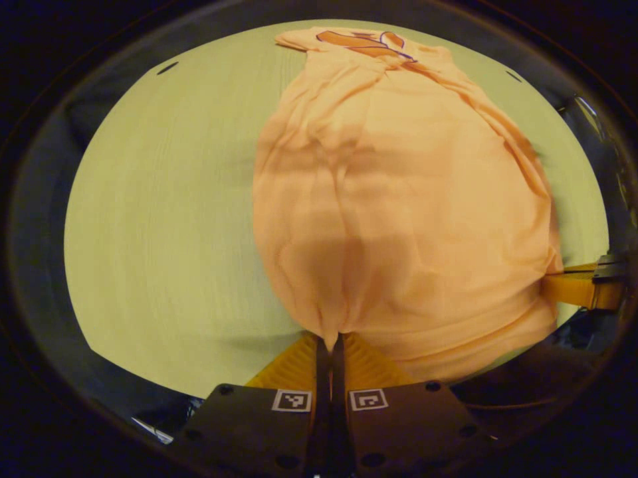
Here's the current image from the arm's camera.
> is point <323, 137> closer than 9.4 in to the camera
[A] No [B] Yes
B
> What's the 3D distance point <201, 172> to point <196, 253>?
[A] 3.1 in [B] 2.2 in
A
> Depth of point <357, 200> from the viewer?
[A] 1.3 in [B] 2.7 in [C] 5.5 in
C
